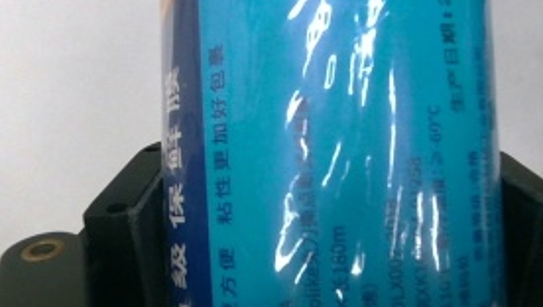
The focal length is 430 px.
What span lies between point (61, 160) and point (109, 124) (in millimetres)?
32

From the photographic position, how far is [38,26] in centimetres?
26.1

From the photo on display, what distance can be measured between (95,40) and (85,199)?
9.3cm

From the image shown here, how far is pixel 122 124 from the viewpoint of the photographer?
24.3 centimetres

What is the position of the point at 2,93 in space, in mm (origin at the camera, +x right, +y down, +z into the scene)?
(-153, -34, 252)

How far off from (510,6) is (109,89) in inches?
9.34

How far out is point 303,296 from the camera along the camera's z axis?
0.205 ft

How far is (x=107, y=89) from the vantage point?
0.25m

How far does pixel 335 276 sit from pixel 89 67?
0.23m

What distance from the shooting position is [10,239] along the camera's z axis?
9.15 inches

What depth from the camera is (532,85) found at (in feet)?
0.77

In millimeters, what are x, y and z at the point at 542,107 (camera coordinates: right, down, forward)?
(151, -26, 233)

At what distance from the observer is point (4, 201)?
0.780 ft

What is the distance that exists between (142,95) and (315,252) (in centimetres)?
20.6

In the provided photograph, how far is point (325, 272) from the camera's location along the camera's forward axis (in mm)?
63

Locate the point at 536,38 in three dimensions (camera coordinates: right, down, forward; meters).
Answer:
(0.153, -0.066, 0.243)

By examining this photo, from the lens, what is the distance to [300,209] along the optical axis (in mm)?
64

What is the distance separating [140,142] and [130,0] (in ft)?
0.29
